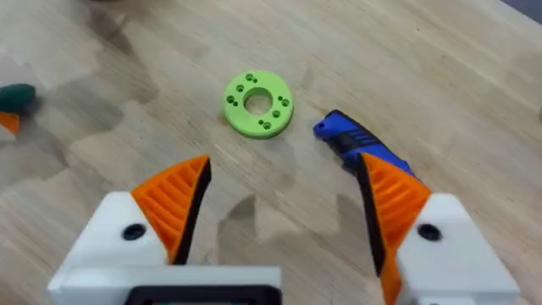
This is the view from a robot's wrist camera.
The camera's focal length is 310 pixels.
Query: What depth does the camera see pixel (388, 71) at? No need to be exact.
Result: 428mm
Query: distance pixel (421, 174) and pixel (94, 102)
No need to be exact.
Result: 433mm
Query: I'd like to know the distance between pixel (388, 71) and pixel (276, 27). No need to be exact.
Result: 168mm
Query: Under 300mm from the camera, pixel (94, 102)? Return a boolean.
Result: false
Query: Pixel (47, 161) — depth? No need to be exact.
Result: 384mm
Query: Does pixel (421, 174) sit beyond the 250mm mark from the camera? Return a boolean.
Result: true
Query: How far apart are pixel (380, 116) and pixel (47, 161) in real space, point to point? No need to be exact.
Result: 429mm
